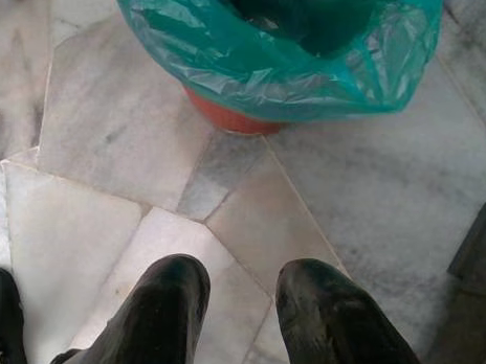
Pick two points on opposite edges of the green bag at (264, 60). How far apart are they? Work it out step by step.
Actual size ≈ 22.3 cm
Endpoints: (156, 60), (427, 60)
Apparent size = 427 - 156 = 271 px
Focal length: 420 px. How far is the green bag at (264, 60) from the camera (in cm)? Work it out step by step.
Depth = focal length * actual size / apparent size = 420 * 22.3 / 271 = 34.6 cm
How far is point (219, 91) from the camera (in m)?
0.368
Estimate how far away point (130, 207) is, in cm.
63.7
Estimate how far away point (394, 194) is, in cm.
63.0
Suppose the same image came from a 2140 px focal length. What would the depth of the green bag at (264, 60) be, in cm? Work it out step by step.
Depth = focal length * actual size / apparent size = 2140 * 22.3 / 271 = 176.1 cm
